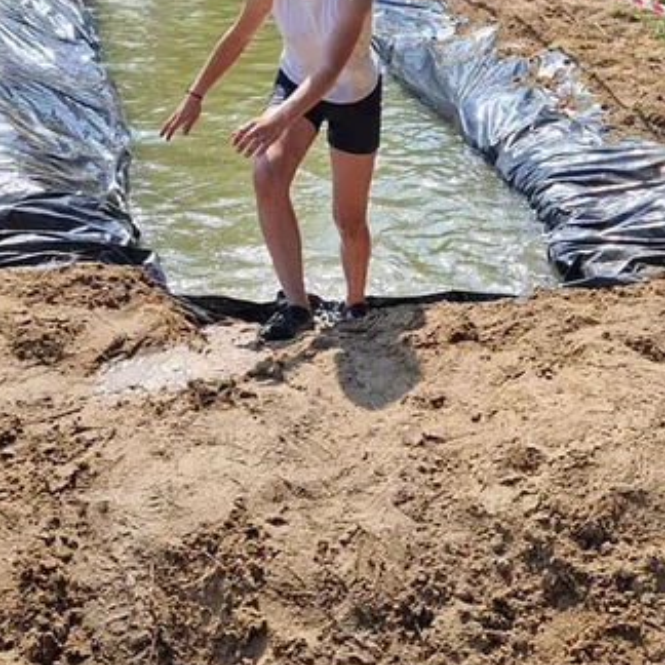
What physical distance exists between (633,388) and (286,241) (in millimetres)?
1261

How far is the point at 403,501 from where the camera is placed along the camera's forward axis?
289 cm

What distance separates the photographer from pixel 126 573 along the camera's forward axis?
8.86ft

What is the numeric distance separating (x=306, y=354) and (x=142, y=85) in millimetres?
4411

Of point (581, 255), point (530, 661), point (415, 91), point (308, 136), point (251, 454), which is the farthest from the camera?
point (415, 91)

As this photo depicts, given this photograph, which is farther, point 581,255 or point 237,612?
point 581,255

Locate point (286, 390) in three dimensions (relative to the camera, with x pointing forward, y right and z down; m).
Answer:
(3.39, -0.15, 0.17)

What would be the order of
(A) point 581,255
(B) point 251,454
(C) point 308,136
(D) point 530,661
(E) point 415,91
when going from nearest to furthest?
1. (D) point 530,661
2. (B) point 251,454
3. (C) point 308,136
4. (A) point 581,255
5. (E) point 415,91

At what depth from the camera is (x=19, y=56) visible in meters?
6.59

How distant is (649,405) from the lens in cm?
306

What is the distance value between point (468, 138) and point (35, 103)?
102 inches

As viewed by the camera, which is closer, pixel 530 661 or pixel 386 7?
pixel 530 661

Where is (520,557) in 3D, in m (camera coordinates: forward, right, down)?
(2.71, 0.44, 0.52)

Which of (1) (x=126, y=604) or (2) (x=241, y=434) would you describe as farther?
(2) (x=241, y=434)

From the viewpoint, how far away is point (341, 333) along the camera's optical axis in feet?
12.5

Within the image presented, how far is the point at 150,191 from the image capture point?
5740 millimetres

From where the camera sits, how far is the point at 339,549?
277cm

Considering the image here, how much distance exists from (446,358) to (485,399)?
39cm

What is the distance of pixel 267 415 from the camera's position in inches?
128

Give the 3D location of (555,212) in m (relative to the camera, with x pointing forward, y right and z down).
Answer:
(5.27, 1.07, -0.59)

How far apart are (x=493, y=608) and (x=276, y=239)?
1.56 metres

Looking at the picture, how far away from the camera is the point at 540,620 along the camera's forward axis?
262 cm

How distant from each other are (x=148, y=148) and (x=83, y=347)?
2.80 m
